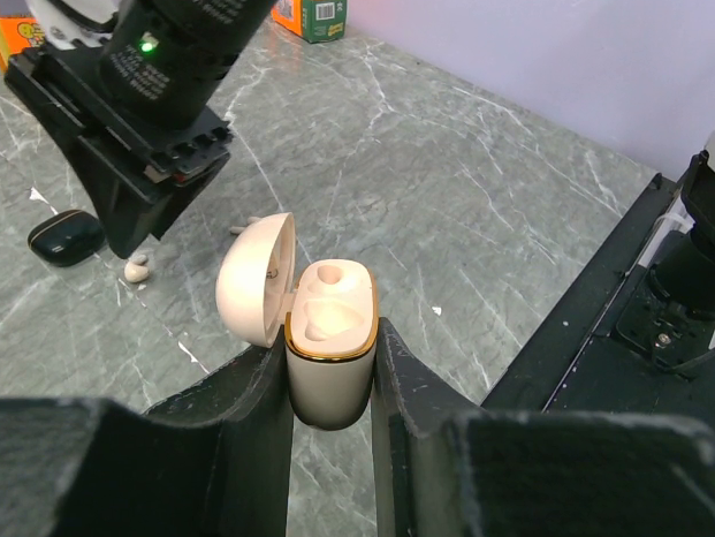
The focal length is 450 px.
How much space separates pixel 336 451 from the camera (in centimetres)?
29.3

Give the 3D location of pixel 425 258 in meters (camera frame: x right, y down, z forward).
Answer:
(0.064, -0.009, 0.427)

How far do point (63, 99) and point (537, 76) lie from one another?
65.5 centimetres

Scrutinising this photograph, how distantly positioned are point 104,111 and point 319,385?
20.8 centimetres

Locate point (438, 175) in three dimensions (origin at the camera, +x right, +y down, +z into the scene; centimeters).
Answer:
(9.4, -10.8, 52.5)

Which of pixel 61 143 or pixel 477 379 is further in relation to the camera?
pixel 477 379

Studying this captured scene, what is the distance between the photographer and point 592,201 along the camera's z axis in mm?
530

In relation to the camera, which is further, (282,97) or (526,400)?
(282,97)

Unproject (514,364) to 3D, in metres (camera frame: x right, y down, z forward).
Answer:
(0.125, 0.077, 0.360)

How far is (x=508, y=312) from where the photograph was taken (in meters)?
0.393

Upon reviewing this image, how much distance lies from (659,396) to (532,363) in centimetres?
9.9

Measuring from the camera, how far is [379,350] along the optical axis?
11.4 cm

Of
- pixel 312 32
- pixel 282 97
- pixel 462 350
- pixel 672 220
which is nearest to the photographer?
pixel 462 350

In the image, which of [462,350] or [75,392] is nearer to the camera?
[75,392]

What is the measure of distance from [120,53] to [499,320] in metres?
0.328

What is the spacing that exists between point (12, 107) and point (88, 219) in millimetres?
256

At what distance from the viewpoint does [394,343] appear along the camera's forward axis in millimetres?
117

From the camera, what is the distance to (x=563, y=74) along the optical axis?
2.164 ft

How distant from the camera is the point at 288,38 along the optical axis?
2.445 ft

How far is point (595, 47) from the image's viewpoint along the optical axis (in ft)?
2.016

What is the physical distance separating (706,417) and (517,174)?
0.317 m

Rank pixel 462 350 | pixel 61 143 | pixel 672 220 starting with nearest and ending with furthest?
1. pixel 61 143
2. pixel 462 350
3. pixel 672 220

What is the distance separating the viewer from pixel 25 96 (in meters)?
0.239
